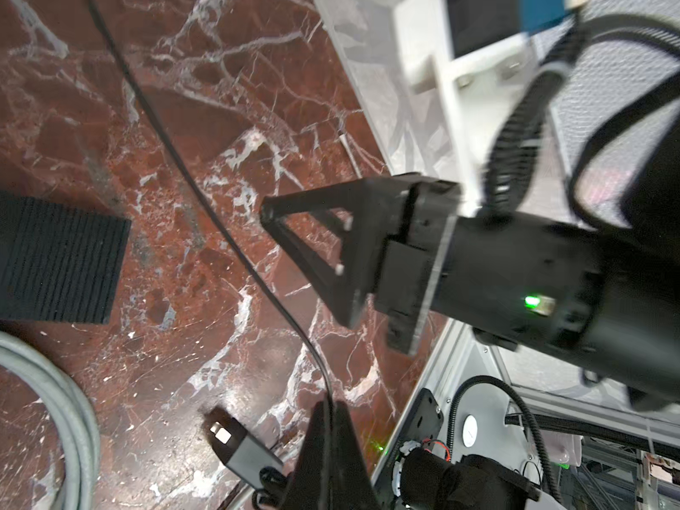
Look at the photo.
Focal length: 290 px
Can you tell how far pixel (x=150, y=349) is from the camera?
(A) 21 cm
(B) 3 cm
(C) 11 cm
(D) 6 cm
A
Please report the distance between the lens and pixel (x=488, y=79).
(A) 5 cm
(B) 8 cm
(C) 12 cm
C
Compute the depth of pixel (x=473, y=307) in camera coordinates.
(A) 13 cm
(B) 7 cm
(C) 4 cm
A
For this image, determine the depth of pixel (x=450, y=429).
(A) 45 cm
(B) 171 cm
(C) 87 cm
A
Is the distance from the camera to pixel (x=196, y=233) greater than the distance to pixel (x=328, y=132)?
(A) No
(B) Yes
A
